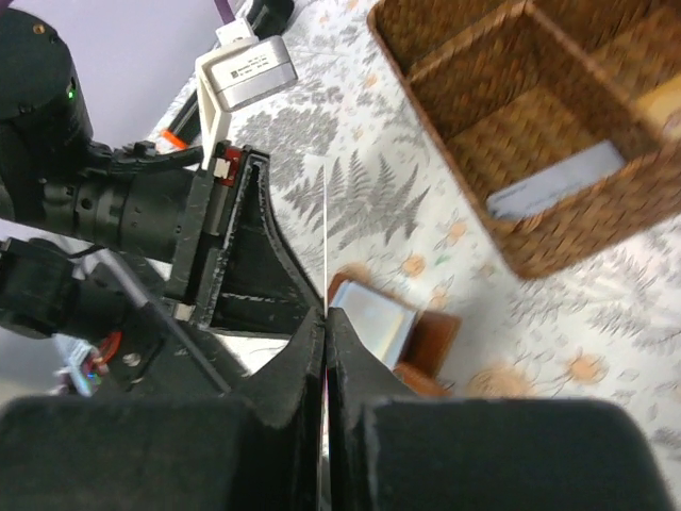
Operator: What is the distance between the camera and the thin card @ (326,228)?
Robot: 42.6 cm
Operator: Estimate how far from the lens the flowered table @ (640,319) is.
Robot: 27.4 cm
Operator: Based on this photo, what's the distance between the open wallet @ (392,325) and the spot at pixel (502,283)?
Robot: 8.4 cm
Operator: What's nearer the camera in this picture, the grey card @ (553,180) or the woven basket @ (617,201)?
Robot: the woven basket
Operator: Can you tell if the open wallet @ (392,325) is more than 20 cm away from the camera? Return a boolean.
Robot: true
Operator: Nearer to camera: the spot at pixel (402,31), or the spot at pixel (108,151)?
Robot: the spot at pixel (108,151)
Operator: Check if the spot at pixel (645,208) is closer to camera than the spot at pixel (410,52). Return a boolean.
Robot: true
